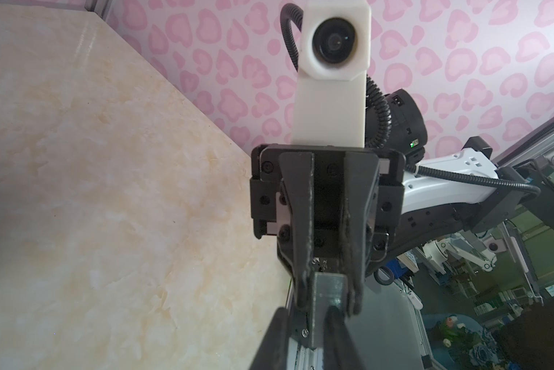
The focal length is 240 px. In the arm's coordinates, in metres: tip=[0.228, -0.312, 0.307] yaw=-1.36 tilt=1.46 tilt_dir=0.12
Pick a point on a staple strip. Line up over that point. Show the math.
Staple strip: pixel (328, 289)
Spot straight below the gripper: (304, 321)
Offset right in the image ~ -0.003 m
Offset up in the image ~ 0.003 m
Image right, in the arm's axes = (cos(yaw), sin(yaw)) = (cos(-1.36), sin(-1.36)) = (0.209, -0.978)
Image up, in the arm's axes = (-sin(yaw), cos(yaw)) = (0.978, 0.209)
Move = offset right * image right + offset up * image up = -0.003 * (0.209, -0.978) + 0.003 * (0.978, 0.209) = (0.002, 0.004) m
New position = tip + move = (0.228, -0.312) + (0.002, 0.004) = (0.230, -0.308) m
Distance to move = sqrt(0.002**2 + 0.004**2) = 0.004 m
Lined up to begin with (within 0.02 m)? 0.004 < 0.02, so yes
